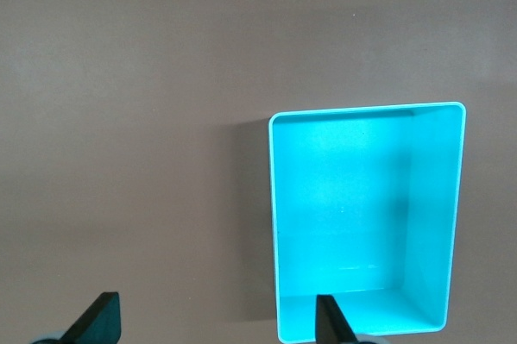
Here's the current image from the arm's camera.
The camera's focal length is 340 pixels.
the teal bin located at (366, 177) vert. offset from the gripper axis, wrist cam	2.4cm up
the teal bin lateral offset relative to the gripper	20.7cm to the right
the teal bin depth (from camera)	52.0cm
